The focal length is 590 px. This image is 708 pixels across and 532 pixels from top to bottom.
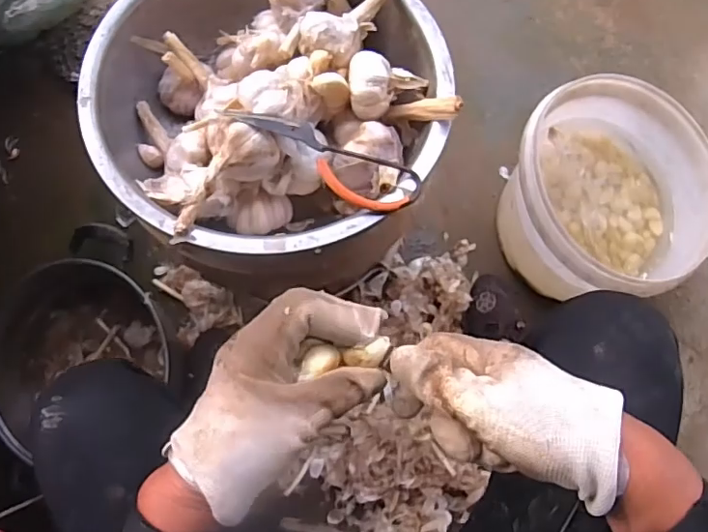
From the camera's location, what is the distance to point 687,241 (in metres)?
0.68

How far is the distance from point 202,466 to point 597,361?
0.27 meters

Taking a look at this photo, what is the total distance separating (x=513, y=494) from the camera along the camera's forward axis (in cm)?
41.3

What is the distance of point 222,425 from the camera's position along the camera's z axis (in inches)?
11.37

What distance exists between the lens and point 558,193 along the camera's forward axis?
80.3cm

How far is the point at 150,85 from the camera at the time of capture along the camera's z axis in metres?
0.55

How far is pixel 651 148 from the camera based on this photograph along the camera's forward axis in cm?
75.9

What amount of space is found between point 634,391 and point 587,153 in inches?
19.71

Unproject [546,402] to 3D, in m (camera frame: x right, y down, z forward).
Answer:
(0.093, 0.062, 0.267)

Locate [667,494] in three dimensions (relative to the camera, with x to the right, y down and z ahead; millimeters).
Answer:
(160, 105, 249)

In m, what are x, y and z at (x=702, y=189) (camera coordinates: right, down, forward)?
(0.465, -0.115, 0.688)

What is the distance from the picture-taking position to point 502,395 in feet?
0.91

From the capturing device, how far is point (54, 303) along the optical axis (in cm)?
80.0

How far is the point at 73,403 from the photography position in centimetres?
37.7
